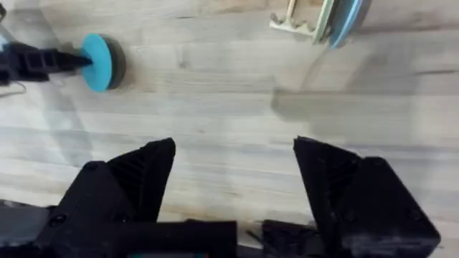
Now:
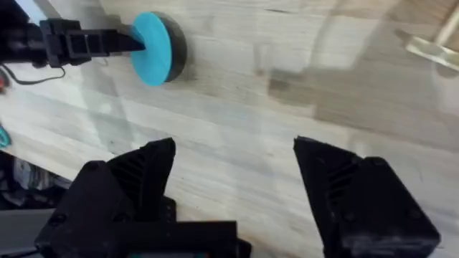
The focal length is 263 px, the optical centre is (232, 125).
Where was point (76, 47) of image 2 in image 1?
[33, 62]
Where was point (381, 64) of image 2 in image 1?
[260, 41]
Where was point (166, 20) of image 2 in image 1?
[107, 38]
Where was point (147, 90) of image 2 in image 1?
[99, 100]
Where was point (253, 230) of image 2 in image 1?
[203, 208]
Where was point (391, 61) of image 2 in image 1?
[266, 37]
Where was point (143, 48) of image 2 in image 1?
[91, 63]
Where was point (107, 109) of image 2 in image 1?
[68, 125]
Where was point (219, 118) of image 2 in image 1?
[159, 110]
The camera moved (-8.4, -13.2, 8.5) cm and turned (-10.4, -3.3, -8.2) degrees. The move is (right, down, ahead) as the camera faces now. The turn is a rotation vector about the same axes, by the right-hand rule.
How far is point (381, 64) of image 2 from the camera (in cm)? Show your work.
Match in image 1: (260, 41)
Lens distortion: small
Without the rotation = (260, 41) rotated by (10.4, 3.3, 8.2) degrees = (295, -10)
Disparity in x = 295 - 381 = -86 px
Pixels from centre = 295 - 232 = 63 px
Depth = (focal length * move right - pixels from centre * move ahead) / disparity = (263 * (-8.4) - 63 * 8.5) / (-86) = (-2209.2 - 535.5) / (-86) = -2744.7 / (-86) = 31.9 cm
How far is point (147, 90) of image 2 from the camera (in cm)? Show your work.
Match in image 1: (99, 100)
Lens distortion: small
Without the rotation = (99, 100) rotated by (10.4, 3.3, 8.2) degrees = (121, 34)
Disparity in y = 34 - 90 = -56 px
Pixels from centre = 34 - 125 = -91 px
Depth = (focal length * move down - pixels from centre * move ahead) / disparity = (263 * (-13.2) - (-91) * 8.5) / (-56) = (-3471.6 - (-773.5)) / (-56) = -2698.1 / (-56) = 48.2 cm
